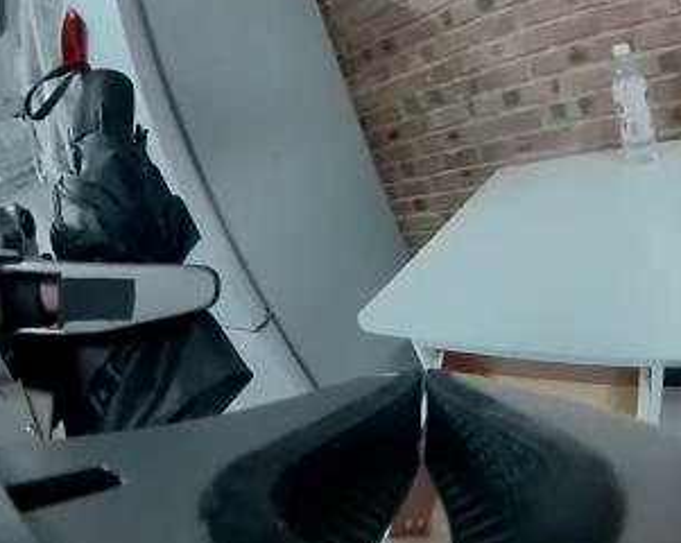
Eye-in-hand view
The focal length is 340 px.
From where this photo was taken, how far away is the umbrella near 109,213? 16.6 centimetres.
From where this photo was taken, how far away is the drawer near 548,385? 44.3 centimetres.
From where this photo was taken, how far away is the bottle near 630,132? 41.8 centimetres.
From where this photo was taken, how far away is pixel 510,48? 57.6 centimetres.
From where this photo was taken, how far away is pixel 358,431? 8.0 centimetres.
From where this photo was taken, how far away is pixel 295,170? 74.0 centimetres.
